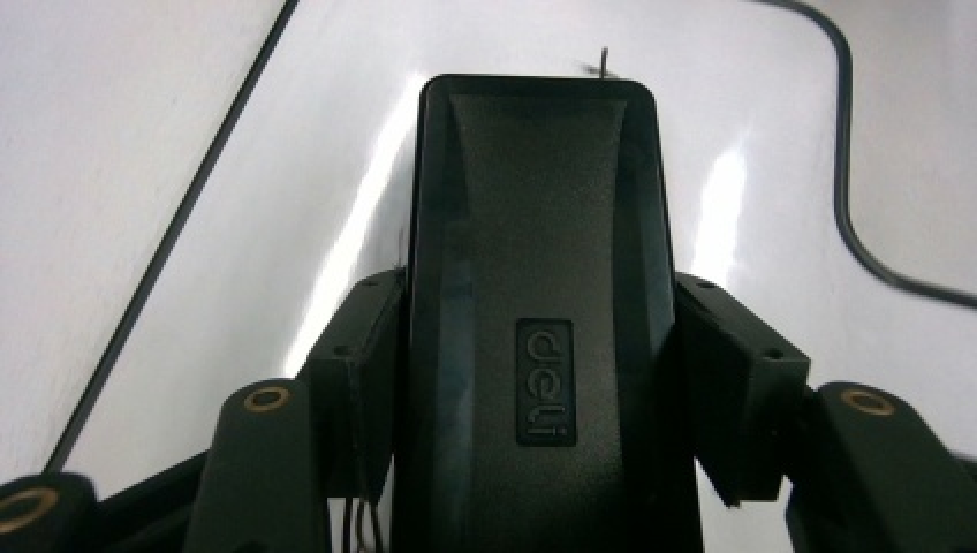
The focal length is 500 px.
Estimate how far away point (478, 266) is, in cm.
8.2
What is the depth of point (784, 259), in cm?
12.7
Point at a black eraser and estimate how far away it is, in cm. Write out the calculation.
Pixel: (535, 312)
Edges: (406, 313), (673, 313)
Apparent size = 673 - 406 = 267 px
Actual size ≈ 4.3 cm
Depth = focal length * actual size / apparent size = 500 * 4.3 / 267 = 8.1 cm
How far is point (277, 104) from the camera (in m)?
0.139
